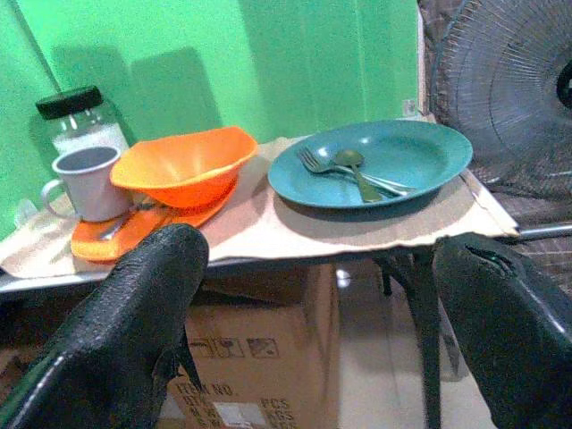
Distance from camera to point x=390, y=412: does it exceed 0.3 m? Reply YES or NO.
YES
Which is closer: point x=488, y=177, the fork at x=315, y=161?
That's the fork at x=315, y=161.
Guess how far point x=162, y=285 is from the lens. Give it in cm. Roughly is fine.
That's 7 cm.
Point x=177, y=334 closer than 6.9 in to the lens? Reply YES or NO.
YES
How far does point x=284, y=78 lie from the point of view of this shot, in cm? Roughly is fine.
Maybe 56 cm.
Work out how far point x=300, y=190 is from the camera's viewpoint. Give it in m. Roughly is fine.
0.41 m or so.
